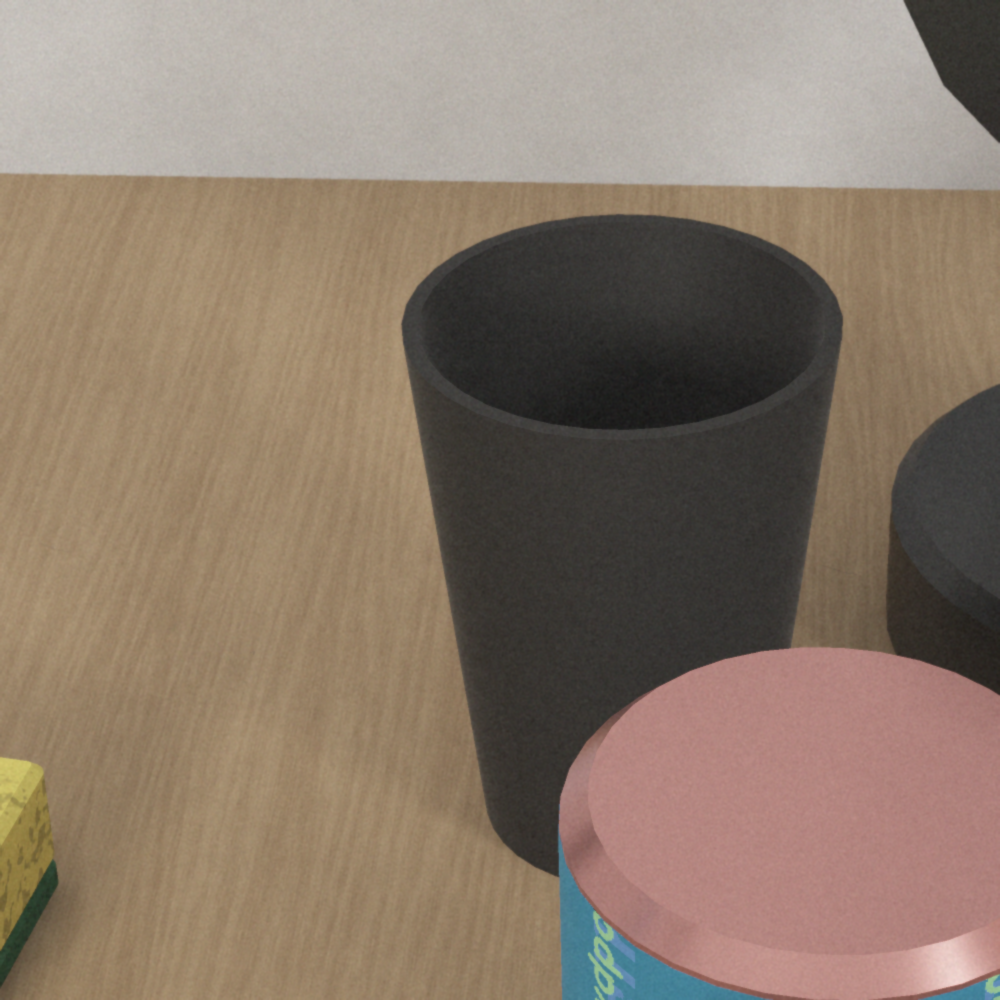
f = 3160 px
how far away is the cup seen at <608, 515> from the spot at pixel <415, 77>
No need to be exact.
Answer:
296 mm
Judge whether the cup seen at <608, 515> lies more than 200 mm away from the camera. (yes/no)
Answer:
yes
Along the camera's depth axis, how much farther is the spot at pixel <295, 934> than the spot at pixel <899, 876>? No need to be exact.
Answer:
158 mm
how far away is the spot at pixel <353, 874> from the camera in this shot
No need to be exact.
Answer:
587 mm
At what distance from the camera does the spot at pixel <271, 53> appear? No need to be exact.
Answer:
797 mm
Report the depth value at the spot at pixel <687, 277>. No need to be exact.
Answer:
577 mm
